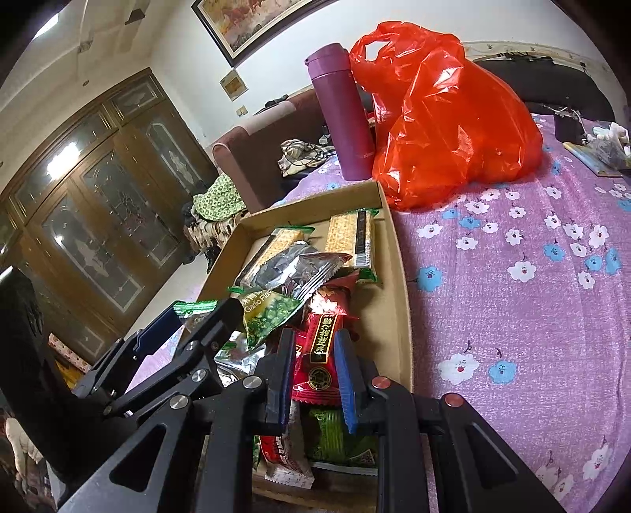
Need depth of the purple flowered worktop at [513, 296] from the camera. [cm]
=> 13.6 cm
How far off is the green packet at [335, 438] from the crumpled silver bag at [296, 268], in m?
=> 0.126 m
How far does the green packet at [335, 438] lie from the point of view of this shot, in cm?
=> 10.7 cm
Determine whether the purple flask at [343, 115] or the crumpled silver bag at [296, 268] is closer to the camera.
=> the crumpled silver bag
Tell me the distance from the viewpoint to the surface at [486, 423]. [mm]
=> 49 mm
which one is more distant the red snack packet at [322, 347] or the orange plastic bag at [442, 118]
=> the orange plastic bag
